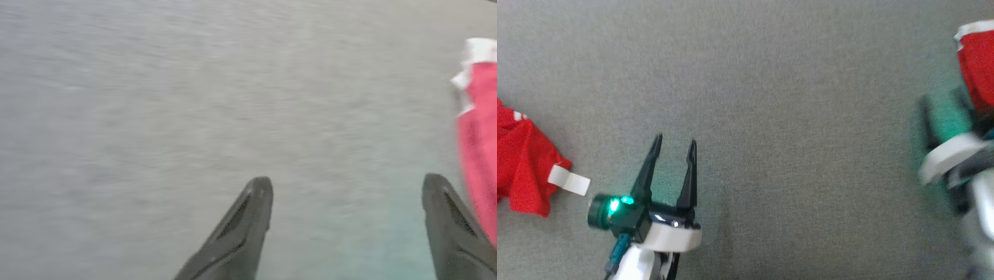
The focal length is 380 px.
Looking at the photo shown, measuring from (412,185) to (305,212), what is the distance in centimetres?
5.0

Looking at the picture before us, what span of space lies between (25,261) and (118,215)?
0.029 metres

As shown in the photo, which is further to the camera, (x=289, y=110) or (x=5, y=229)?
(x=289, y=110)

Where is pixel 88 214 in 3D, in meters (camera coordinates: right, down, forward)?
(-0.052, 0.025, 0.140)

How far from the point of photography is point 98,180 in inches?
5.86

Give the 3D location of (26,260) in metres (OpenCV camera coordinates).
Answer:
(-0.067, 0.037, 0.131)

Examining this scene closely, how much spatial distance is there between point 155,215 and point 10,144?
0.061 meters

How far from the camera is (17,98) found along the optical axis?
172 millimetres

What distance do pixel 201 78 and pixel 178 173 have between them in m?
0.053

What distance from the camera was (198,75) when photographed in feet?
0.610

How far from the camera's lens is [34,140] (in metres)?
0.160

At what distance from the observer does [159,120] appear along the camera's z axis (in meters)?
0.167

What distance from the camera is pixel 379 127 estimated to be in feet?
0.559

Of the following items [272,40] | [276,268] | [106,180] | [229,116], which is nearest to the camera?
[276,268]

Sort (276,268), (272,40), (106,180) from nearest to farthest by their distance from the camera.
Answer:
(276,268), (106,180), (272,40)

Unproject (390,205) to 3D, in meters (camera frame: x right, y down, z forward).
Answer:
(0.057, 0.026, 0.144)

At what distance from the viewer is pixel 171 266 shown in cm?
12.9

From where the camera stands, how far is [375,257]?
0.130 m

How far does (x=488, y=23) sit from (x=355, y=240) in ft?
0.708

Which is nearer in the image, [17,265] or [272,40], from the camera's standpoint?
[17,265]

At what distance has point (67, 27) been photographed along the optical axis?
0.669 feet

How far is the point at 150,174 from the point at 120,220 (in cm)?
2.0
